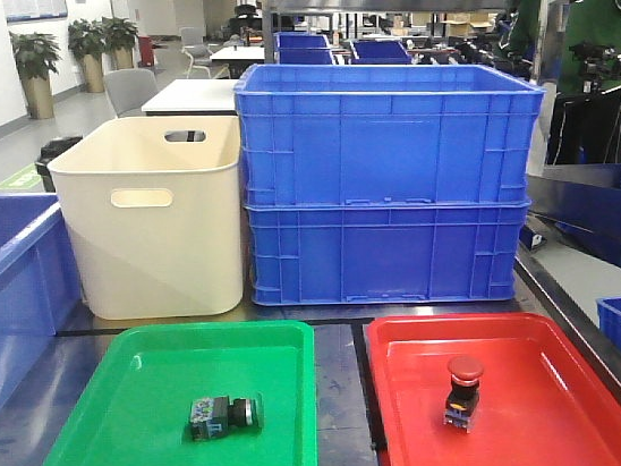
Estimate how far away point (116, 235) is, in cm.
76.5
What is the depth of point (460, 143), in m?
0.776
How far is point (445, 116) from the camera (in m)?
0.760
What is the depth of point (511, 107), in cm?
76.3
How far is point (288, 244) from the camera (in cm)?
82.5
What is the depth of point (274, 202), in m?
0.792
